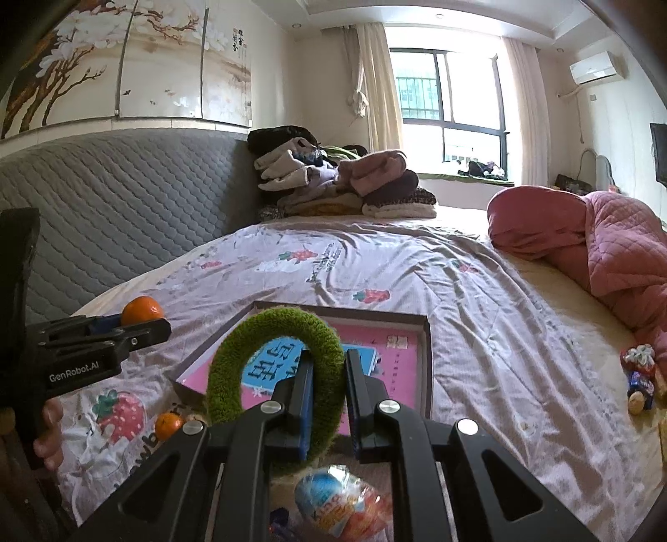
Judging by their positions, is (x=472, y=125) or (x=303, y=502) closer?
(x=303, y=502)

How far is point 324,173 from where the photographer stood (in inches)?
53.40

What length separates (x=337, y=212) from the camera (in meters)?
1.324

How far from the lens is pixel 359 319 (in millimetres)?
406

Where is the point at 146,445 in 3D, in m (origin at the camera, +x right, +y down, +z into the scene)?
(-0.212, 0.176, 0.196)

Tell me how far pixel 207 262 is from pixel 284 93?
2.377 m

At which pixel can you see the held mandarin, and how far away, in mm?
[141, 311], 159 mm

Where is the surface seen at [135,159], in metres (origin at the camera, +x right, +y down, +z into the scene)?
(-0.734, -0.496, 0.654)

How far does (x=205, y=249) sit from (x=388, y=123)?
7.532ft

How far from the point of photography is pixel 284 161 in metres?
1.274

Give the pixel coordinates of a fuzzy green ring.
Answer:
(277, 367)

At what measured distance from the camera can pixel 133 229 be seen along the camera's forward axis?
0.686m

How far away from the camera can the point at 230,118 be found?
4.572 ft

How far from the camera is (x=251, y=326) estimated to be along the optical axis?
11.8cm

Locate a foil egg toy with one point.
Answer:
(342, 500)

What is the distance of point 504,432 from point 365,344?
9.02 inches

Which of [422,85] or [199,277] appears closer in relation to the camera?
[199,277]

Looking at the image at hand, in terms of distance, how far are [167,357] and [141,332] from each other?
252 millimetres

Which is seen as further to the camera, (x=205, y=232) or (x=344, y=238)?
(x=205, y=232)

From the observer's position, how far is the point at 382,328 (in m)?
0.394
